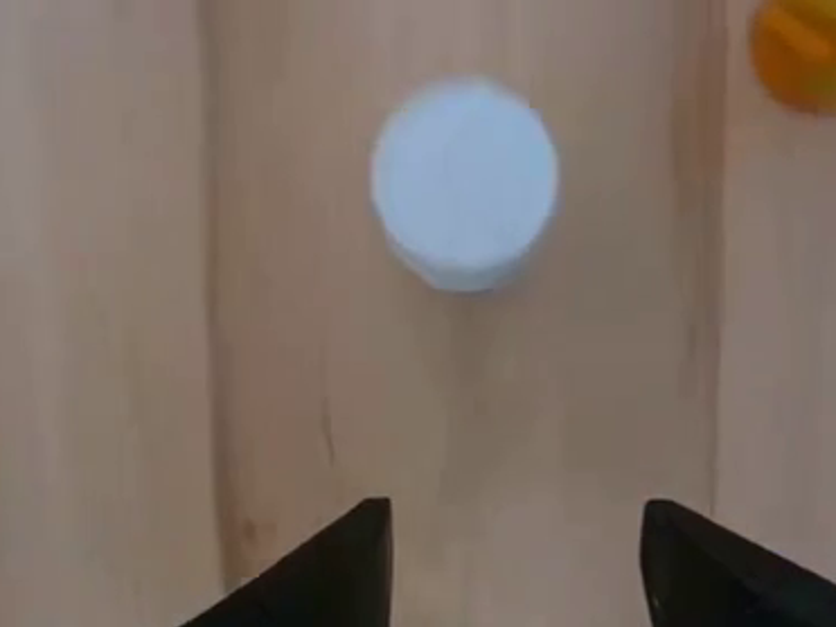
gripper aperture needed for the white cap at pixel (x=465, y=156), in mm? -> Maybe 35 mm.
